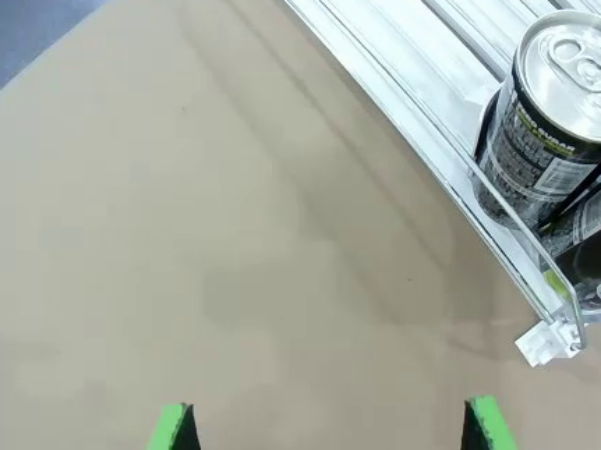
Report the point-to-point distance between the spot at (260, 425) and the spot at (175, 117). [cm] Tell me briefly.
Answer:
I'd say 19.1 centimetres.
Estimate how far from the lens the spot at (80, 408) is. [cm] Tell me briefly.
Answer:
Maybe 27.4 centimetres.
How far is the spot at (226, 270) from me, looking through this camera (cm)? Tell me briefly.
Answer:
Estimated at 27.7 centimetres.
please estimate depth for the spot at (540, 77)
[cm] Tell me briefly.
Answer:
Roughly 14.4 centimetres.
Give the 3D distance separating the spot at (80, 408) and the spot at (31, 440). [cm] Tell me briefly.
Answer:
Somewhere around 5.0 centimetres.
